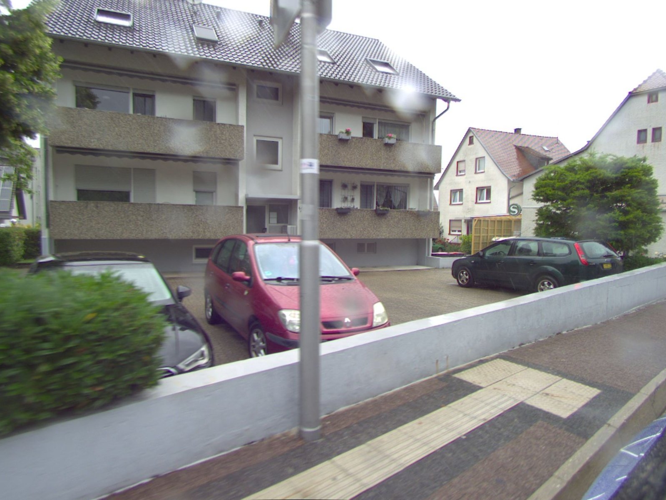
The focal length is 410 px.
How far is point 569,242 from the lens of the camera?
1011cm

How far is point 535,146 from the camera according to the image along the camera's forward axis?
127 ft

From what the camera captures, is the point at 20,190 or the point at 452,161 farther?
the point at 452,161

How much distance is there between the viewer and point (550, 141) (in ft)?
134

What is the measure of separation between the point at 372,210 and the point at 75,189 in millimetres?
10994

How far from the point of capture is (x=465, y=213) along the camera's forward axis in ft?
129

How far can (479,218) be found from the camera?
102 feet

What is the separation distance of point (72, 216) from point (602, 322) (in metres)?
13.6

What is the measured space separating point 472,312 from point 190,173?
11213 millimetres

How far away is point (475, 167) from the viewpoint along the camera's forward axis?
124 ft

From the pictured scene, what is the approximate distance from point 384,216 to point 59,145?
11850 mm

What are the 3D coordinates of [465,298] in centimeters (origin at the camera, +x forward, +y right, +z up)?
(1022, 317, -112)

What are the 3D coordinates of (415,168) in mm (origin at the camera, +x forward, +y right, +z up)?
(17771, 3443, 3302)

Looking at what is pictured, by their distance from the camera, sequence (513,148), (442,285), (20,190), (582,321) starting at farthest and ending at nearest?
1. (513,148)
2. (20,190)
3. (442,285)
4. (582,321)

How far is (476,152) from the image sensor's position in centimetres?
3776

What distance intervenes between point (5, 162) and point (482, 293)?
27.9m

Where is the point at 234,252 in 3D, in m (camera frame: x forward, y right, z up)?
(6.18, -1.50, -0.04)

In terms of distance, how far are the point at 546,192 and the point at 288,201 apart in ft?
30.4

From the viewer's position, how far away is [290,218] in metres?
17.1

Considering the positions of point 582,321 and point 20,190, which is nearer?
point 582,321

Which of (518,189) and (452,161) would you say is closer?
(518,189)

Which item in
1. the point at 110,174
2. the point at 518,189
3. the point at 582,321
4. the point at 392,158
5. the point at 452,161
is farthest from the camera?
the point at 452,161

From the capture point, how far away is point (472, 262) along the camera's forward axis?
12.4 metres
